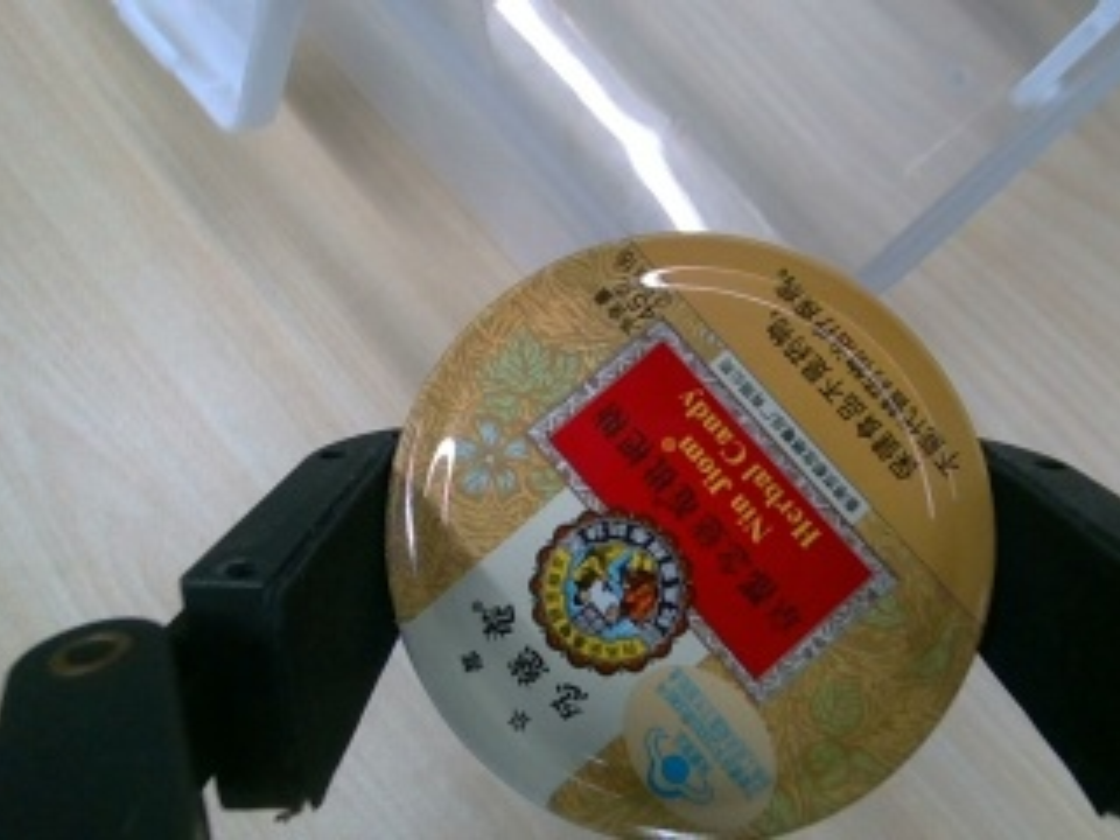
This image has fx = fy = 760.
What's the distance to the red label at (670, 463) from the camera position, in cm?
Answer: 8 cm.
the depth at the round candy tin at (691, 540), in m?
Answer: Roughly 0.08 m from the viewpoint.
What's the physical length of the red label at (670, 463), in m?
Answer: 0.03 m, roughly.
